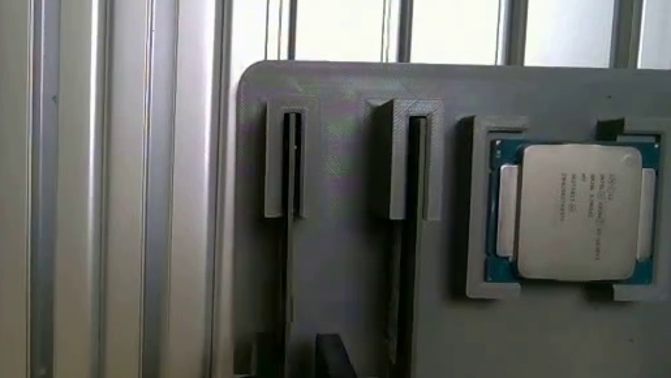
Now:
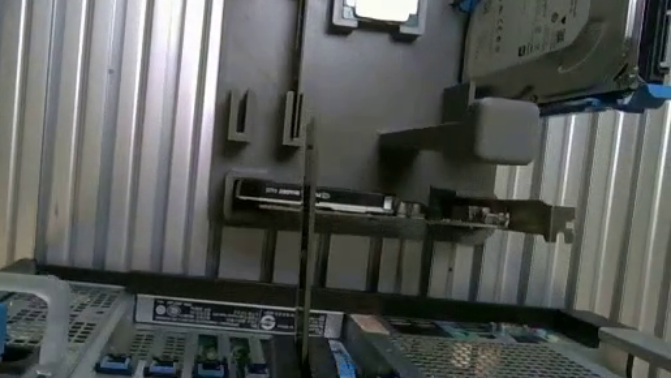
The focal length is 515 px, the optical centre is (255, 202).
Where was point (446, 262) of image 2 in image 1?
out of view
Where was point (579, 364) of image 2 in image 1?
out of view
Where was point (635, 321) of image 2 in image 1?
out of view
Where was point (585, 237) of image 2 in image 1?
out of view
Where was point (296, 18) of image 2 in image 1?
[386, 273]
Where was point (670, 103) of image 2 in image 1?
out of view
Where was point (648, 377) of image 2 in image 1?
out of view
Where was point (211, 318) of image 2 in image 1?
out of view
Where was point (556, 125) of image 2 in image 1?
out of view
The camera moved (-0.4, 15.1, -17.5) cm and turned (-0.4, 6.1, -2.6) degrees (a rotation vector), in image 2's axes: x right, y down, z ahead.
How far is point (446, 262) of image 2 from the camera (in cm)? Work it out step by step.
In image 1: out of view, so can't triangulate
Depth ~ 38.5 cm
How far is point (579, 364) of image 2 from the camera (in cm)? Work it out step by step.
In image 1: out of view, so can't triangulate
Depth ~ 29.5 cm
